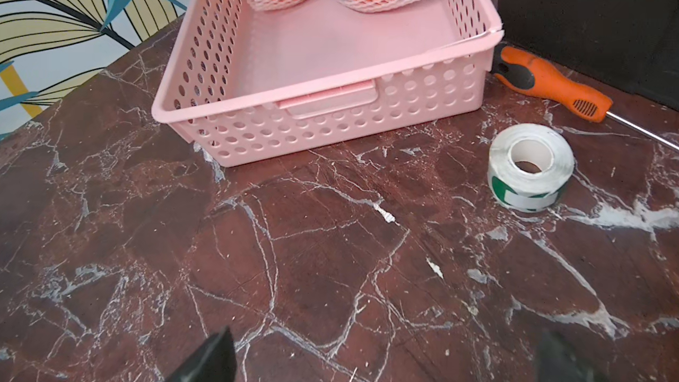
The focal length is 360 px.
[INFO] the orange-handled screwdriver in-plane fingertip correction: right: 112mm / up: 8mm
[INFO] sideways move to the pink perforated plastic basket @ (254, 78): left: 140mm
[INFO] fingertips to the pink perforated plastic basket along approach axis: 312mm
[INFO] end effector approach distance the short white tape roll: 166mm
